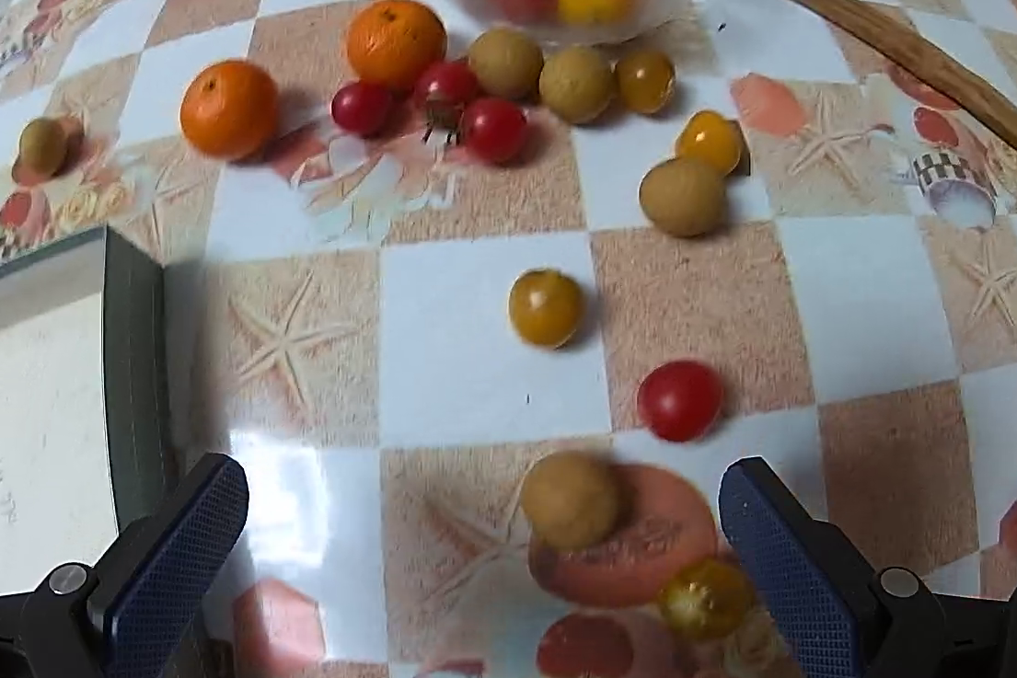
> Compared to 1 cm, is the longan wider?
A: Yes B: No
A
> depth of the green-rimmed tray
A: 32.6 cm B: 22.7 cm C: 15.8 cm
C
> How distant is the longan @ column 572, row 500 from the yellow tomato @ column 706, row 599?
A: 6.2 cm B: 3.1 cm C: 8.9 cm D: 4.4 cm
D
